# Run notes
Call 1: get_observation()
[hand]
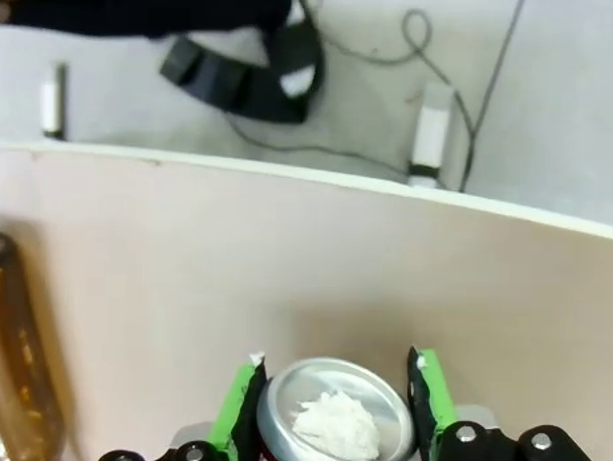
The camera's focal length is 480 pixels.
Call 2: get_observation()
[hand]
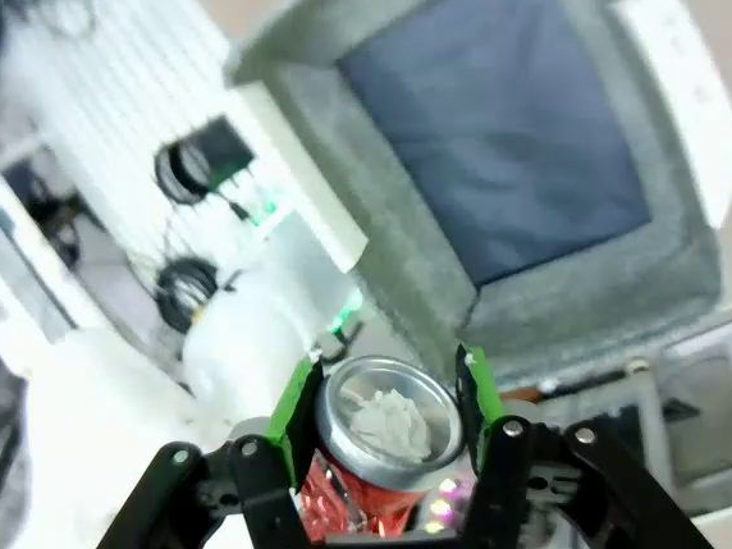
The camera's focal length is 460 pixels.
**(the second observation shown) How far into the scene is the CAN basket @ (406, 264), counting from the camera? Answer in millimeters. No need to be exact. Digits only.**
361

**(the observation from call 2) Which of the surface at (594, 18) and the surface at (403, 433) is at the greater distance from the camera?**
surface at (594, 18)

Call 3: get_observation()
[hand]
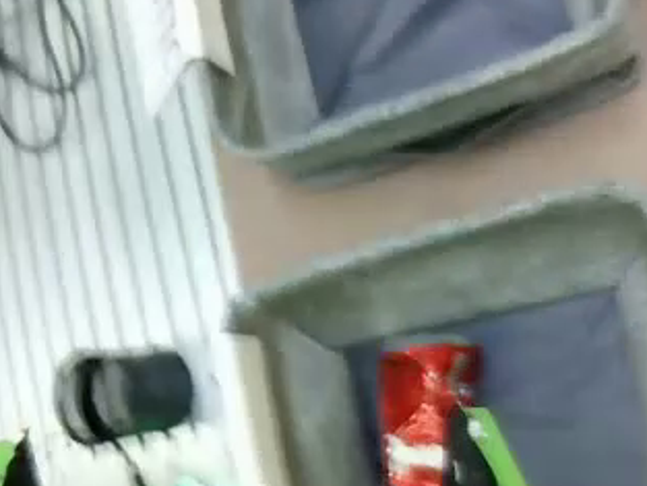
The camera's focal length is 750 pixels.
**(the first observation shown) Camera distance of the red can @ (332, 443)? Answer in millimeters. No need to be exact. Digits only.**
121

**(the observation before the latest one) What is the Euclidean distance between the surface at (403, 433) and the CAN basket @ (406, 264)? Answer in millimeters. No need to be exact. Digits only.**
240

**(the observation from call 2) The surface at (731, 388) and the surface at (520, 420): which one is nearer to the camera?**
surface at (520, 420)

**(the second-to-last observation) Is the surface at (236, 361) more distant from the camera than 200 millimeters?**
yes

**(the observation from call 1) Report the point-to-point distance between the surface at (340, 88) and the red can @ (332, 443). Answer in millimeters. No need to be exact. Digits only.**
968

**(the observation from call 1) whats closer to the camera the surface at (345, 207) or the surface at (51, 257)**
surface at (345, 207)

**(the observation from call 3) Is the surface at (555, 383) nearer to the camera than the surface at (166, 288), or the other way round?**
surface at (555, 383)

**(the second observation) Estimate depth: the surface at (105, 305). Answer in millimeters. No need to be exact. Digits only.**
716

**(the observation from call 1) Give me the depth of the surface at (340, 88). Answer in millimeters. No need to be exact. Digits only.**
1016

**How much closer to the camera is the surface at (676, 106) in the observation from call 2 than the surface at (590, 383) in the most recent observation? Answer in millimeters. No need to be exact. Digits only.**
211

